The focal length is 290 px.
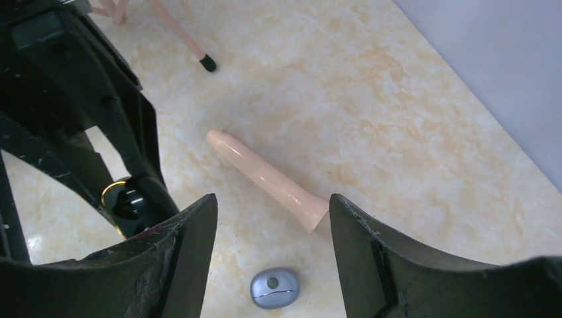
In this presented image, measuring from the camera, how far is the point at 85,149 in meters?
0.188

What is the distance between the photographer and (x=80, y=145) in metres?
0.185

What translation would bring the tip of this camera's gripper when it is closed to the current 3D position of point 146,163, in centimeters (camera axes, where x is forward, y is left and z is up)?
(3.2, 8.2, 1.9)

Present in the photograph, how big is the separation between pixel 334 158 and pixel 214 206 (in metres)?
0.310

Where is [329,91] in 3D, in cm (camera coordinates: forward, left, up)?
(46.0, -7.7, 11.2)

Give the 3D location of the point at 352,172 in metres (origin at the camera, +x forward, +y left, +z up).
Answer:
(0.421, -0.105, -0.017)

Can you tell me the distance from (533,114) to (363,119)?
0.732 feet

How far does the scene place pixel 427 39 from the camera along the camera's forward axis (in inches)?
18.95

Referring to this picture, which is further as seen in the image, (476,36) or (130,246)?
(476,36)

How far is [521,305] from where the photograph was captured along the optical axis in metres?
0.037

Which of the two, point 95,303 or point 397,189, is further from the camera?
point 397,189

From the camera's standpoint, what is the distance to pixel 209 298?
38.1 centimetres

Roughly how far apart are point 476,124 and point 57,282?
51.8 centimetres

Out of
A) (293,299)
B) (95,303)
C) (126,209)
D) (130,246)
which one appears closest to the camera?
(95,303)

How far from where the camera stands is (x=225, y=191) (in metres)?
0.421

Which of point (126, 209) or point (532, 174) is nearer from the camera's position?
point (126, 209)

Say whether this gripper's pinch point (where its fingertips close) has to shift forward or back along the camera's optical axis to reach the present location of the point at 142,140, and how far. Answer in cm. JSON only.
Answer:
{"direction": "forward", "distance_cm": 3.8}

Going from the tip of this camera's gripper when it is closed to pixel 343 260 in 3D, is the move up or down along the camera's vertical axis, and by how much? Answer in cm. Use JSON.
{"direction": "down", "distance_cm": 2.1}

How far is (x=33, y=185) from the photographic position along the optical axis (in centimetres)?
43.8

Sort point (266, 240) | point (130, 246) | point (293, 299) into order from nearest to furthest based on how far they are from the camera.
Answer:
point (130, 246), point (293, 299), point (266, 240)

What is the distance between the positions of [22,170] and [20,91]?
1.339ft

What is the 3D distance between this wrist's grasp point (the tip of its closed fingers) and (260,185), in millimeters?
253

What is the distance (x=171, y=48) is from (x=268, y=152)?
259 millimetres

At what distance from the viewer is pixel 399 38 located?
48.3cm

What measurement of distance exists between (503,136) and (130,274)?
52.1 cm

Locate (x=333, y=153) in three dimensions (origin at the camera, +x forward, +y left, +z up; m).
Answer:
(0.431, -0.078, 0.011)

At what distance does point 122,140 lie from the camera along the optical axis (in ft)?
0.534
